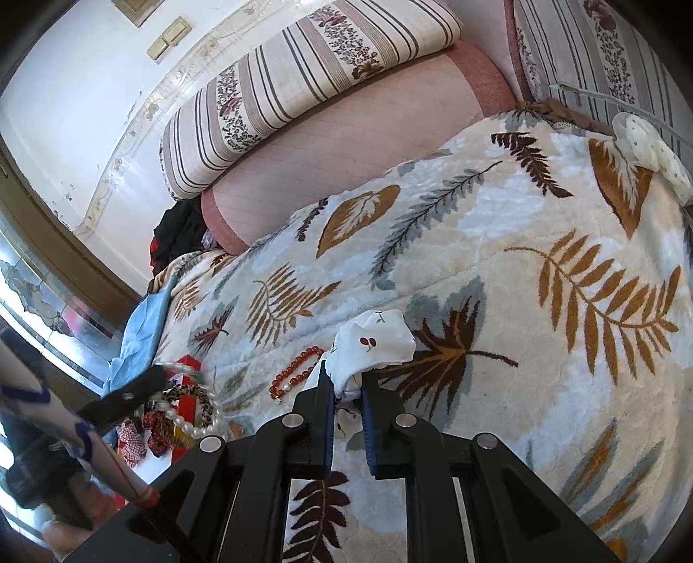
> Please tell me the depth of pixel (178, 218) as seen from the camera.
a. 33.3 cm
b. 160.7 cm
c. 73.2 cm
c
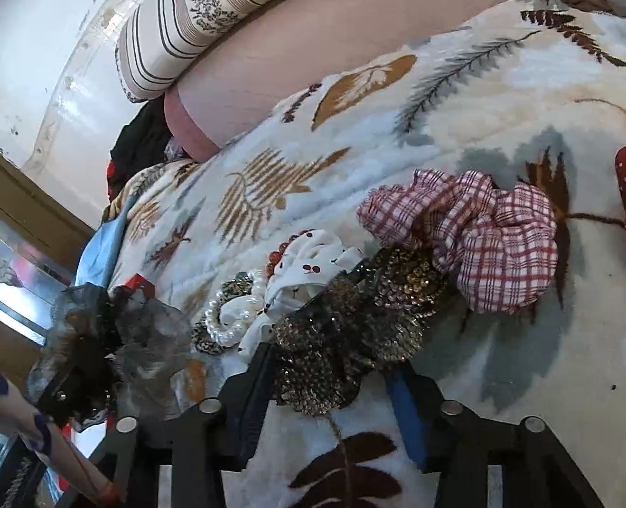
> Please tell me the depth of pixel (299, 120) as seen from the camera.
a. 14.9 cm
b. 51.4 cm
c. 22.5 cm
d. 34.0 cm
d
